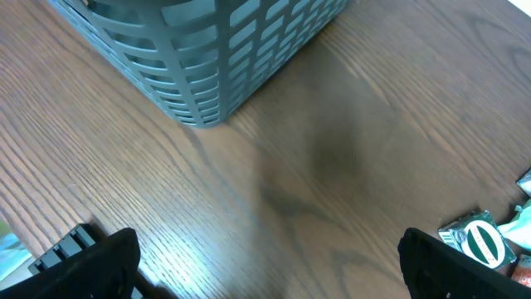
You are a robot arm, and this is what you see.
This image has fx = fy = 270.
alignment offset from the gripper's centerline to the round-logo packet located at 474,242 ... 24.8 cm right, 16.6 cm down
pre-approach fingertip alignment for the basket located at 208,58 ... 4.0 cm left, 4.7 cm up
